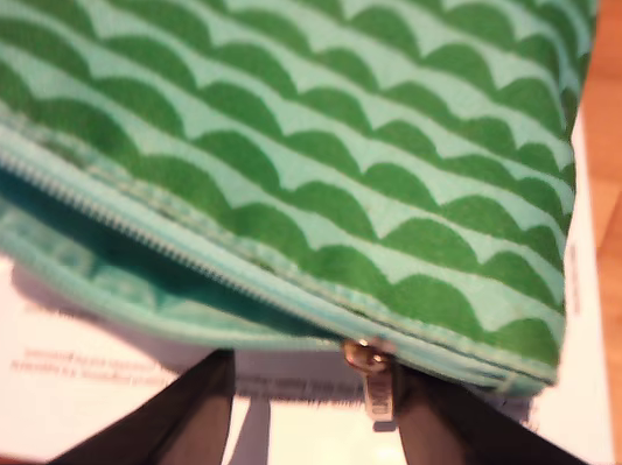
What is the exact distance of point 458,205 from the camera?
10.8 cm

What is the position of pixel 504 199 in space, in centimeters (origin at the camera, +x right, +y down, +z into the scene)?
(4.0, -0.7, 11.1)

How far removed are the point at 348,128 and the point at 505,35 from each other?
5.0 cm

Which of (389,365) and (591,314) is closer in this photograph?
(389,365)

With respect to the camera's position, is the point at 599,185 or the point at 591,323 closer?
the point at 591,323

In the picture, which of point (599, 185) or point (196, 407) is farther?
point (599, 185)

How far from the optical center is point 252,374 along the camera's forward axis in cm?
16.2

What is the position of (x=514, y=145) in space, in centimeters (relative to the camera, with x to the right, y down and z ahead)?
(4.7, -2.0, 12.4)

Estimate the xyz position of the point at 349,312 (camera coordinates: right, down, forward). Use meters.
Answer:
(0.007, 0.014, 0.090)

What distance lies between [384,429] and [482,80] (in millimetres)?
94

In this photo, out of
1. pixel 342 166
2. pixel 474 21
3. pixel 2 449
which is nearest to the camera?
pixel 342 166

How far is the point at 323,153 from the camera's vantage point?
114mm

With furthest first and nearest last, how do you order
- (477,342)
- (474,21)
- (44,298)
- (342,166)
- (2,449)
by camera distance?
(44,298), (2,449), (474,21), (342,166), (477,342)

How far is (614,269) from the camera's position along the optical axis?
15.4cm

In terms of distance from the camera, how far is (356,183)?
0.110m

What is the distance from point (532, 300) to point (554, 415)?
2.13 inches

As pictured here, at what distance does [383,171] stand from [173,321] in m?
0.054

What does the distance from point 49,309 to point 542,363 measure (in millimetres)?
176

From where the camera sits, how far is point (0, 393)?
18.2 cm

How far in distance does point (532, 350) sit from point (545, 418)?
0.054 m

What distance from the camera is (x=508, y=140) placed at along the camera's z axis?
12.4 centimetres

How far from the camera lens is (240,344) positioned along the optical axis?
0.111 m

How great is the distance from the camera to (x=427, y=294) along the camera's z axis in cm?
9.5
